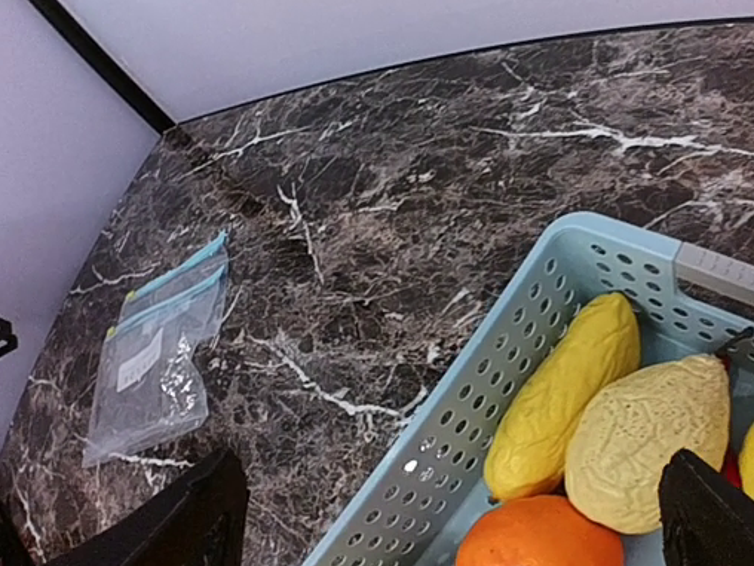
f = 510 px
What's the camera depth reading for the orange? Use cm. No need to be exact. 18 centimeters
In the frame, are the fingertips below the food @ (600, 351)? yes
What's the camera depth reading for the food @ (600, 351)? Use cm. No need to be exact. 24 centimeters
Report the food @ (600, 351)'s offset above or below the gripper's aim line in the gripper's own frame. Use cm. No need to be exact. 7 centimeters down
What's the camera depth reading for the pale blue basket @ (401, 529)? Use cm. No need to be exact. 23 centimeters
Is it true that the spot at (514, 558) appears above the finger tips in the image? no
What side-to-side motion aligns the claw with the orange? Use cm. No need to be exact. 3 centimeters right
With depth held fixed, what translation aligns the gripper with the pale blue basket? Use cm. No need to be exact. 3 centimeters left, 15 centimeters down
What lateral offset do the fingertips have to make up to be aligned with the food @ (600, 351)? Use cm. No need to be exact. 7 centimeters right
